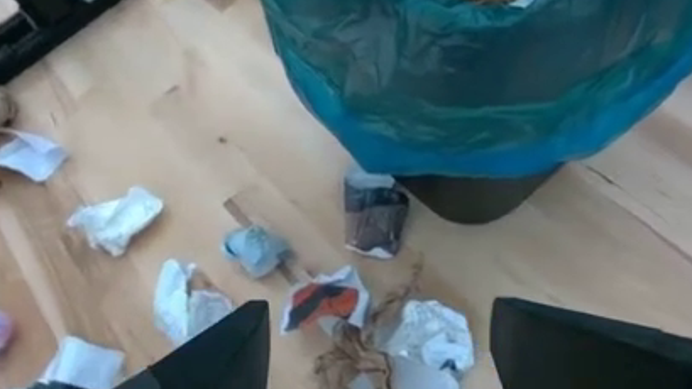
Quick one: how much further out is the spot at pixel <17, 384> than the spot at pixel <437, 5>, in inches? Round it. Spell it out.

eight inches

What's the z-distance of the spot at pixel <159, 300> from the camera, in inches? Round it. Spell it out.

seventeen inches

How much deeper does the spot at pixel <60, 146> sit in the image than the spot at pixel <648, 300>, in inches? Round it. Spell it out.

seven inches

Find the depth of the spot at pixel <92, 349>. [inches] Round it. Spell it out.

sixteen inches

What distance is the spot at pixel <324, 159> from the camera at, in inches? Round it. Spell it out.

nineteen inches

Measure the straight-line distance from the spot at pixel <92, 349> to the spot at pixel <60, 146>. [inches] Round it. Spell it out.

nine inches

